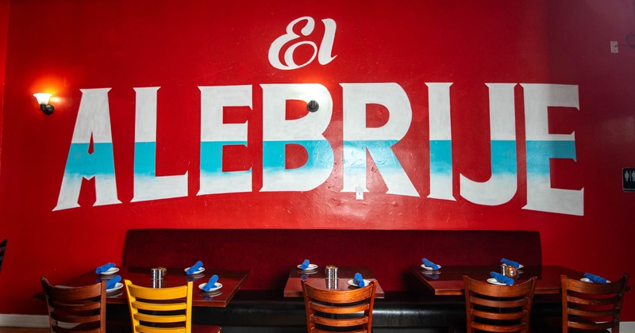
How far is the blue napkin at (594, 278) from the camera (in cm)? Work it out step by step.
Edge pixels: (583, 275), (607, 282)
True span ≈ 17.9 cm
Span in the image = sqrt((607 - 583)^2 + (282 - 275)^2) = 25 px
Focal length ≈ 390 px
Depth = focal length * true span / span in the image = 390 * 17.9 / 25 = 279.2 cm
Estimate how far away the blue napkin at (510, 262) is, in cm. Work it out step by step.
Edge pixels: (500, 259), (521, 266)
True span ≈ 18.8 cm
Span in the image = sqrt((521 - 500)^2 + (266 - 259)^2) = 22 px
Depth = focal length * true span / span in the image = 390 * 18.8 / 22 = 333.3 cm
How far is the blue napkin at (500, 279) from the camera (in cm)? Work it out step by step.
Edge pixels: (489, 273), (514, 283)
True span ≈ 18.7 cm
Span in the image = sqrt((514 - 489)^2 + (283 - 273)^2) = 27 px
Depth = focal length * true span / span in the image = 390 * 18.7 / 27 = 270.1 cm
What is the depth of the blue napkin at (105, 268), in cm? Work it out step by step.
Edge pixels: (95, 272), (115, 264)
True span ≈ 17.7 cm
Span in the image = sqrt((115 - 95)^2 + (272 - 264)^2) = 22 px
Depth = focal length * true span / span in the image = 390 * 17.7 / 22 = 313.8 cm
